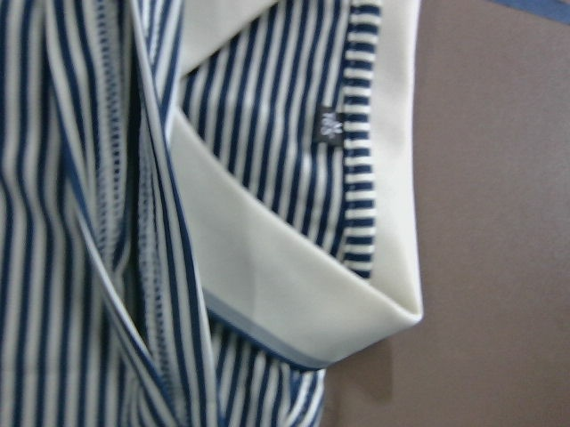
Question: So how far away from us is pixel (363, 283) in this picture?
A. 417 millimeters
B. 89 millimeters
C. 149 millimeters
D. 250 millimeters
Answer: C

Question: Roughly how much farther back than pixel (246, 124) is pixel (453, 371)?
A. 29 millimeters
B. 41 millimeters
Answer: A

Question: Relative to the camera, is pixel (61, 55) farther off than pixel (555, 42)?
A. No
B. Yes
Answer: A

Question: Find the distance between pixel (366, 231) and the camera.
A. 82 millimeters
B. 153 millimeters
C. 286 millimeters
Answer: B

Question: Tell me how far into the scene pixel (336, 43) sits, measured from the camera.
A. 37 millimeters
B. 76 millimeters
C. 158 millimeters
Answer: C

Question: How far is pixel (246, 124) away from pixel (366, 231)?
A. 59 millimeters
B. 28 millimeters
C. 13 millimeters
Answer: A

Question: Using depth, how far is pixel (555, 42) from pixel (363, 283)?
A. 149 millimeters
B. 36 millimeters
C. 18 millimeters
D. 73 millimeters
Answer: A

